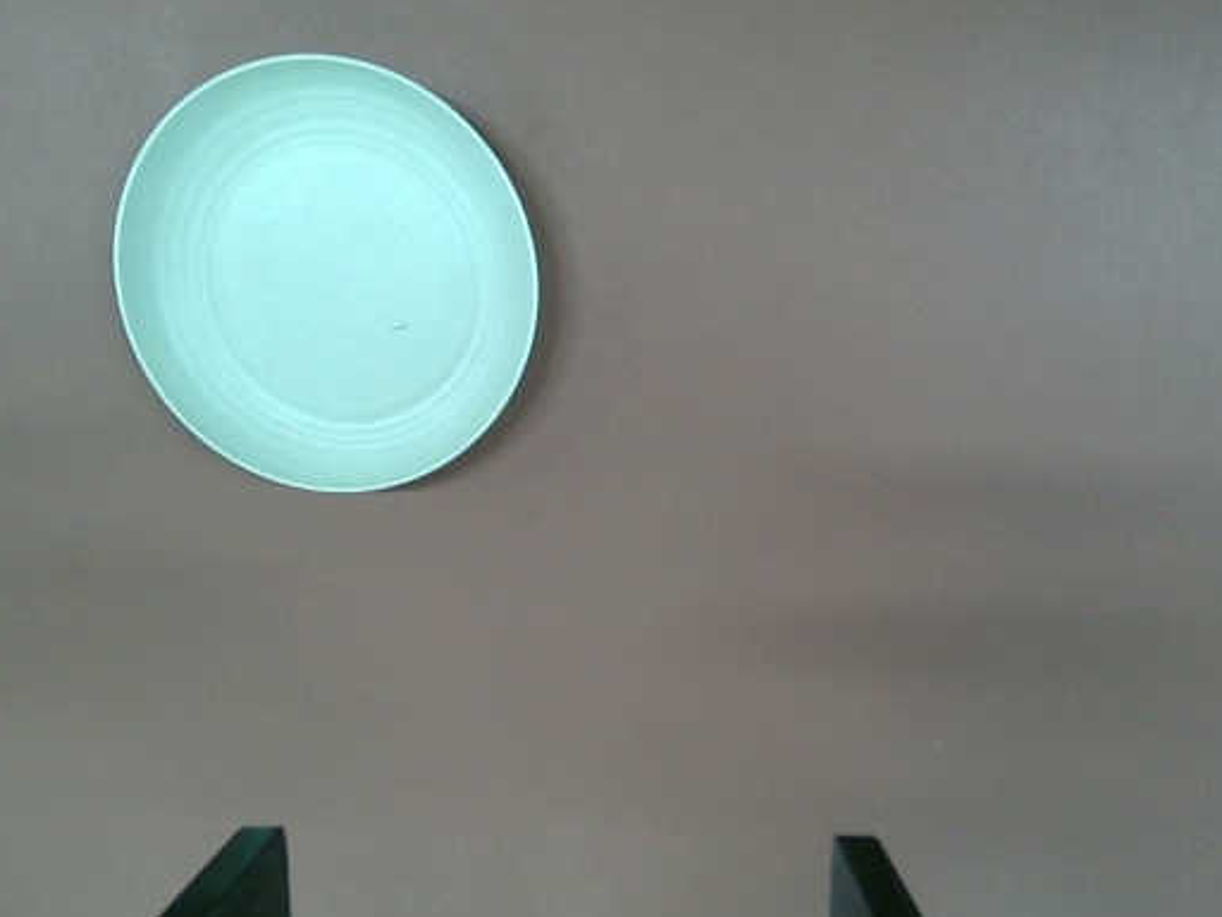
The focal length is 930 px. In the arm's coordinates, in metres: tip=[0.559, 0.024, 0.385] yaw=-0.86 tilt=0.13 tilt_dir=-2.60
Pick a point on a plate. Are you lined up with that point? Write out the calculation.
Plate: pixel (328, 261)
Where the gripper would land: (617, 461)
Error right in the picture ≈ -0.157 m
Error up in the picture ≈ 0.112 m
Picture right, in the arm's axes = (cos(yaw), sin(yaw)) = (cos(-0.86), sin(-0.86)) = (0.652, -0.758)
Picture up, in the arm's axes = (-sin(yaw), cos(yaw)) = (0.758, 0.652)
Move = error right × picture right + error up × picture up = -0.157 × (0.652, -0.758) + 0.112 × (0.758, 0.652) = (-0.017, 0.192) m
Target = tip + move = (0.559, 0.024) + (-0.017, 0.192) = (0.542, 0.216) m
Distance to move = √((-0.017)² + 0.192²) = 0.193 m
Lined up (within 0.02 m)? 0.193 ≥ 0.02, so no
